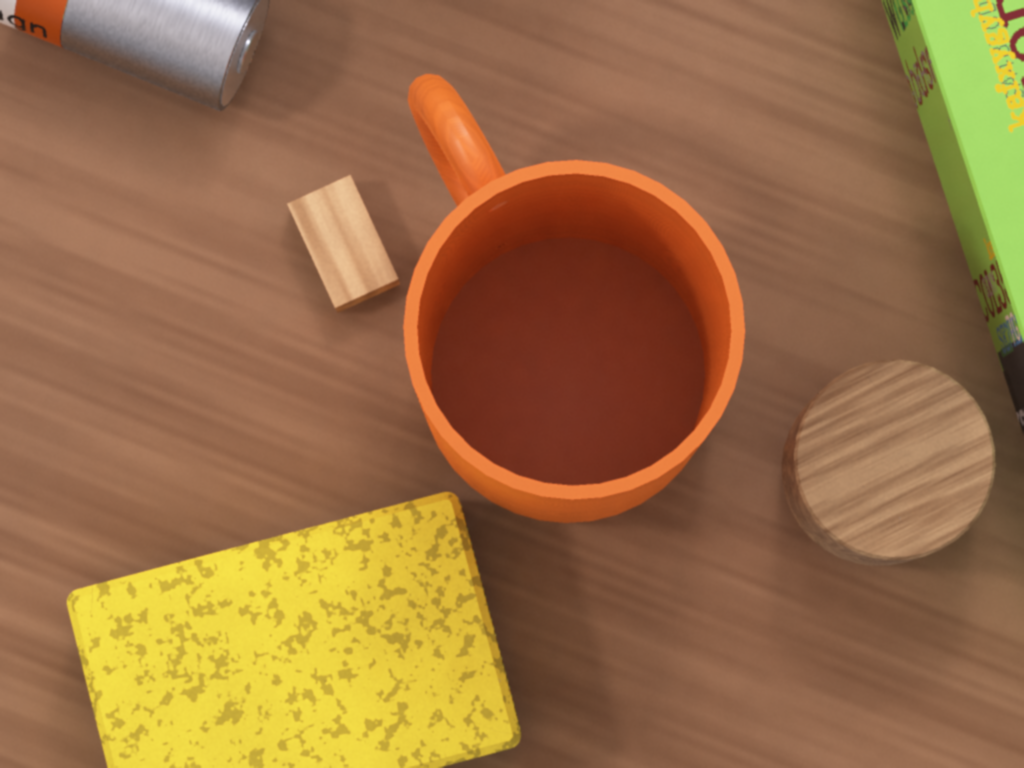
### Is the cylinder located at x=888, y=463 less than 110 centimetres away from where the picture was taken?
yes

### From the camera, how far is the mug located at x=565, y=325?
77.9 centimetres, roughly.

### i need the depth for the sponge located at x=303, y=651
The camera is 74.2 centimetres from the sponge located at x=303, y=651.

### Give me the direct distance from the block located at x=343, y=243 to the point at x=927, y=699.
~18.7 centimetres

